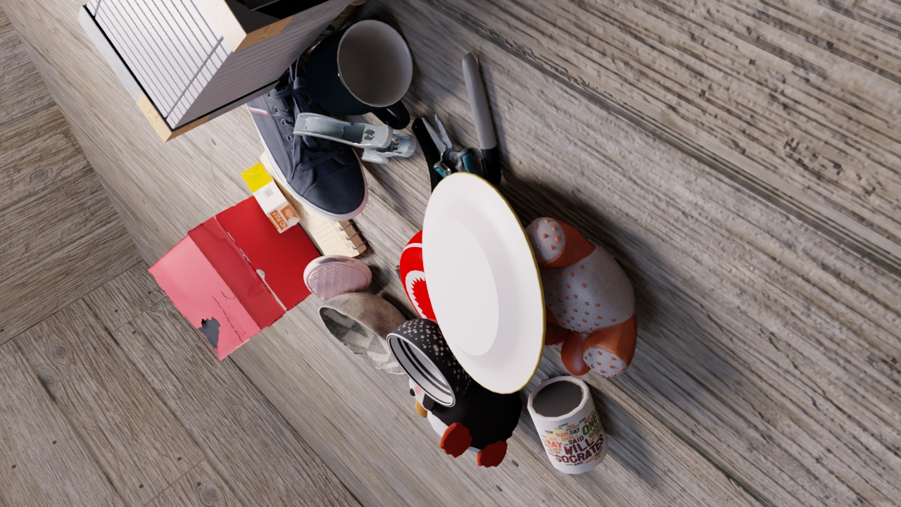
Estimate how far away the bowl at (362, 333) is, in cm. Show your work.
Opposite edges: (319, 314), (403, 370)
Real size across the line of sight ≈ 16.7 cm
Size in the image = √((403 - 319)² + (370 - 314)²) = 101 px
Focal length ≈ 650 px
Distance = focal length · real size / size in the image = 650 · 16.7 / 101 = 107.5 cm
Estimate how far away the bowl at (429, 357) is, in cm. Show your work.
Opposite edges: (404, 322), (456, 404)
Real size across the line of sight ≈ 12.2 cm
Size in the image = √((456 - 404)² + (404 - 322)²) = 97 px
Distance = focal length · real size / size in the image = 650 · 12.2 / 97 = 81.8 cm
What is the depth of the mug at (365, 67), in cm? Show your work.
Opposite edges: (385, 23), (386, 124)
Real size across the line of sight ≈ 10.6 cm
Size in the image = √((386 - 385)² + (124 - 23)²) = 101 px
Distance = focal length · real size / size in the image = 650 · 10.6 / 101 = 68.2 cm
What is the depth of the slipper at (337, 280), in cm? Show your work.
Opposite edges: (305, 284), (369, 267)
Real size across the line of sight ≈ 11.1 cm
Size in the image = √((369 - 305)² + (284 - 267)²) = 66 px
Distance = focal length · real size / size in the image = 650 · 11.1 / 66 = 109.3 cm
